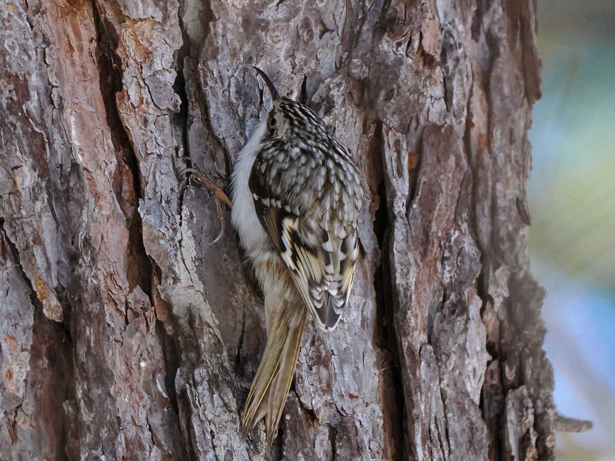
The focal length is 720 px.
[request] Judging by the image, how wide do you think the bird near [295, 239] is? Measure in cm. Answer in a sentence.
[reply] Measured across, the bird near [295, 239] comes to 4.2 centimetres.
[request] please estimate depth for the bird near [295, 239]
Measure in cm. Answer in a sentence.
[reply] The bird near [295, 239] has a depth from the camera of 24.9 centimetres.
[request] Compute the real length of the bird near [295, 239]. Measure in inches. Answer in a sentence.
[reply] The length of the bird near [295, 239] is about 4.6 inches.
